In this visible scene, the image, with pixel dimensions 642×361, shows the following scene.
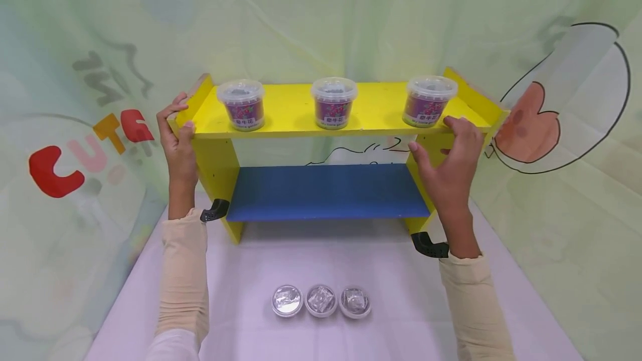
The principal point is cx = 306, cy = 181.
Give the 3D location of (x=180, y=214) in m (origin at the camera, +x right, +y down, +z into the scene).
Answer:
(-0.203, 0.059, 0.386)

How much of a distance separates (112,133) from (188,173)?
13.01 inches

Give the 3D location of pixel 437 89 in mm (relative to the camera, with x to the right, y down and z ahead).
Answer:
(190, -146, 346)

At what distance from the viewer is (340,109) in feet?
1.135

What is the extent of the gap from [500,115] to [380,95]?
198 mm

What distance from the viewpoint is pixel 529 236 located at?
0.591 m

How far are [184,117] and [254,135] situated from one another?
0.384 feet

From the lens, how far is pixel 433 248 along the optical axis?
37.2cm

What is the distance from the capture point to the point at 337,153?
725mm

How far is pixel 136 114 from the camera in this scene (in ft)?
1.968

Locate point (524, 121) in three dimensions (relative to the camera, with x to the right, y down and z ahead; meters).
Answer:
(0.551, -0.169, 0.605)

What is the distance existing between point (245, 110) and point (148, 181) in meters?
0.511

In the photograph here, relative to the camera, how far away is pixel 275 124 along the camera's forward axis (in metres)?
0.398

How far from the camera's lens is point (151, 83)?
0.501 m

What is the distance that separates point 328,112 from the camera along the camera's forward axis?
0.351 meters

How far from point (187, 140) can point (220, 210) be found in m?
0.135

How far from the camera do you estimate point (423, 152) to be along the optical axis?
0.362 m
